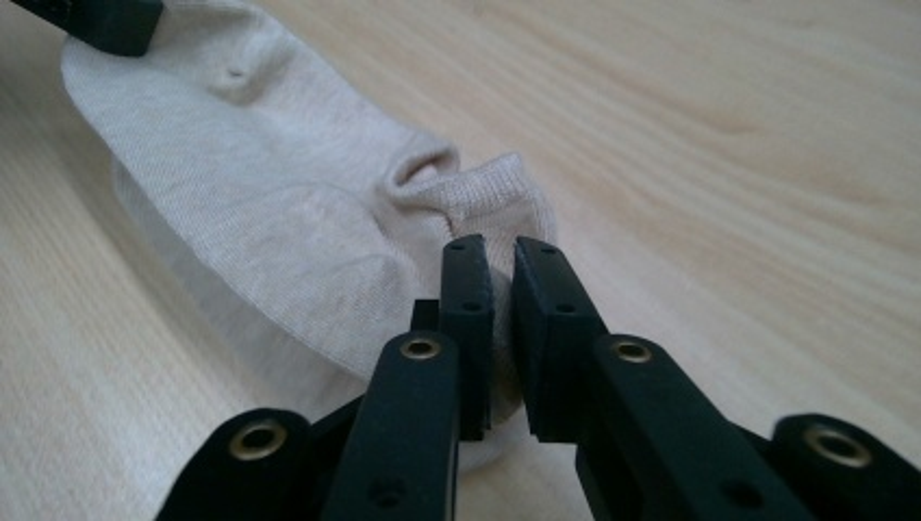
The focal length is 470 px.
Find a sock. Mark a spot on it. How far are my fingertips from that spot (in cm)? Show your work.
Where the fingertips would meet: at (497, 287), depth ≈ 11.2 cm
Sock: at (298, 200), depth ≈ 11.4 cm
Ahead = object depth - fingertip depth = 11.4 - 11.2 = 0.2 cm
Right of the fingertips ≈ -4.8 cm
Down from the fingertips ≈ -2.1 cm
Straight-line distance = √(ahead² + right² + down²) = √(0.2² + (-4.8)² + (-2.1)²) = 5.2 cm
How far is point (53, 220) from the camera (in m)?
0.153
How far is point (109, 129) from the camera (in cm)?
12.2
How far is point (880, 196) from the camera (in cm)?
17.3
